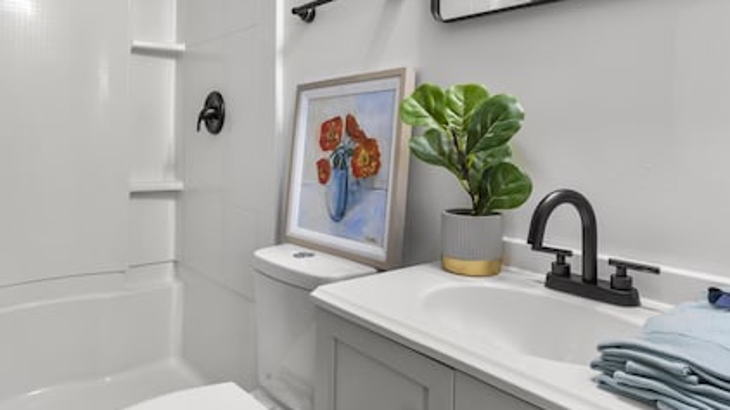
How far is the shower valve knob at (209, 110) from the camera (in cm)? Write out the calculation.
Edge pixels: (220, 91), (206, 132)
True span: about 16.6 cm
Apparent span = sqrt((220 - 206)^2 + (132 - 91)^2) = 43 px
Focal length: about 520 px
Depth = focal length * true span / apparent span = 520 * 16.6 / 43 = 200.7 cm
